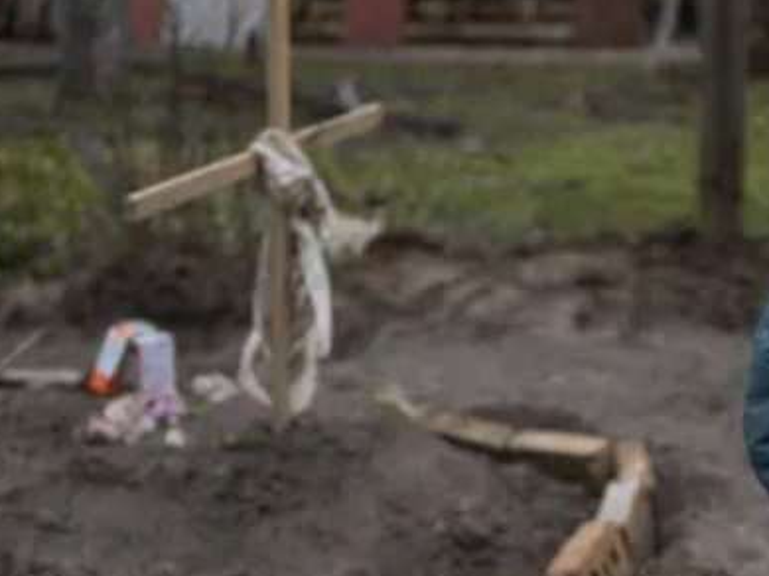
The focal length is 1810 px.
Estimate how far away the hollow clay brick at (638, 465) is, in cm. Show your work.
Endpoints: (638, 441), (638, 487)
Physical size ≈ 13.2 cm
Size in the image = 487 - 441 = 46 px
Depth = focal length * physical size / size in the image = 1810 * 13.2 / 46 = 519.4 cm
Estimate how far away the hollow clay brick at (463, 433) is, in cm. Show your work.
Endpoints: (423, 420), (513, 444)
Physical size ≈ 28.0 cm
Size in the image = sqrt((513 - 423)^2 + (444 - 420)^2) = 93 px
Depth = focal length * physical size / size in the image = 1810 * 28.0 / 93 = 544.9 cm
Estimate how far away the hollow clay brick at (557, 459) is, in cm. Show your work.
Endpoints: (511, 441), (615, 464)
Physical size ≈ 31.6 cm
Size in the image = sqrt((615 - 511)^2 + (464 - 441)^2) = 107 px
Depth = focal length * physical size / size in the image = 1810 * 31.6 / 107 = 534.5 cm
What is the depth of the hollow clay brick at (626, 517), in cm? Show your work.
Endpoints: (635, 483), (635, 559)
Physical size ≈ 20.8 cm
Size in the image = 559 - 483 = 76 px
Depth = focal length * physical size / size in the image = 1810 * 20.8 / 76 = 495.4 cm
